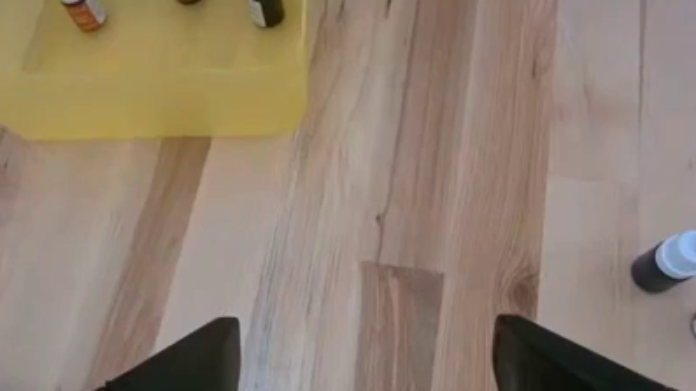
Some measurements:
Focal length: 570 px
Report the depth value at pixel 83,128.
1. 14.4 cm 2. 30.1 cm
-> 2
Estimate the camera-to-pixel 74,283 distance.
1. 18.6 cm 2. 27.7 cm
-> 2
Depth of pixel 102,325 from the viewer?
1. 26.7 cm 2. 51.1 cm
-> 1
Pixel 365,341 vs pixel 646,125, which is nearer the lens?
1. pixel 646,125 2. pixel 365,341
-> 2
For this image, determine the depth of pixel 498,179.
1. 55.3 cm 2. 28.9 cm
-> 2
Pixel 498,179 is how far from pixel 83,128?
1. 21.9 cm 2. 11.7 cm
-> 1
